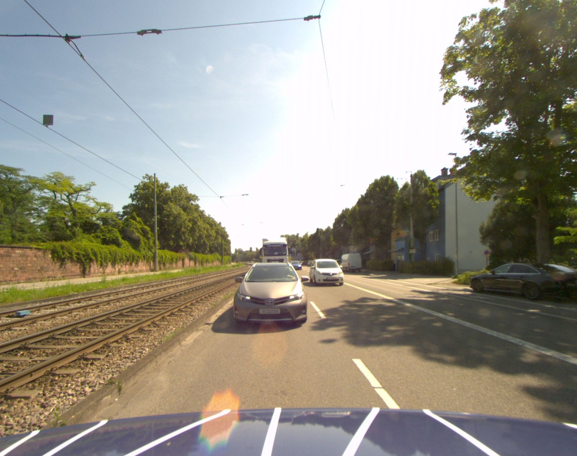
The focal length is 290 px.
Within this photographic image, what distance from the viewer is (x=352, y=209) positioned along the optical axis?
55.5m

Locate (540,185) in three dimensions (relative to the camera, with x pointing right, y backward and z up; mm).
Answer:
(12408, -15140, 2009)

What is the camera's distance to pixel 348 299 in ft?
37.2

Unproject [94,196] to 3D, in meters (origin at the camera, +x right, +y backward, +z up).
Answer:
(-26.77, -39.83, 4.20)

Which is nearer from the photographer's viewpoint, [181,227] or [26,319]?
[26,319]

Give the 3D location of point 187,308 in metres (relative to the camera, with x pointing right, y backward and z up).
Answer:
(-3.54, -9.75, -2.82)

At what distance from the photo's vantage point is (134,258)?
28322mm

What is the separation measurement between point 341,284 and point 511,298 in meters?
8.23

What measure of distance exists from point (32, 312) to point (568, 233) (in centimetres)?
2554

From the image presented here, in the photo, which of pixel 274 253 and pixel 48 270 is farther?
pixel 274 253

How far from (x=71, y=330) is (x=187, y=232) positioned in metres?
45.1

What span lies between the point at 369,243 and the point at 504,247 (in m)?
37.4

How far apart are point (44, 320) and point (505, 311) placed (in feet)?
44.3

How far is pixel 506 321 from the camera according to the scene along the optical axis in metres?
7.49

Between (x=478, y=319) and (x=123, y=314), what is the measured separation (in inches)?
397

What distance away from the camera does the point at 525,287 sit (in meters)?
11.4

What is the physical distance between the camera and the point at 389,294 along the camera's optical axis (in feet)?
42.2

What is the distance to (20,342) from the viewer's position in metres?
5.67

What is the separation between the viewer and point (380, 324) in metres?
7.01

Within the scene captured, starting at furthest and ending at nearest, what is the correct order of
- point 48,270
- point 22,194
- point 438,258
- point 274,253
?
point 22,194 > point 438,258 > point 274,253 > point 48,270

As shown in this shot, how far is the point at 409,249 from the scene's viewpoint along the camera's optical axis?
3152cm

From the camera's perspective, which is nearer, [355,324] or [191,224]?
[355,324]

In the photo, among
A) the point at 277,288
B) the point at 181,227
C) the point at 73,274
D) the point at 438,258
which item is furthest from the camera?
the point at 181,227
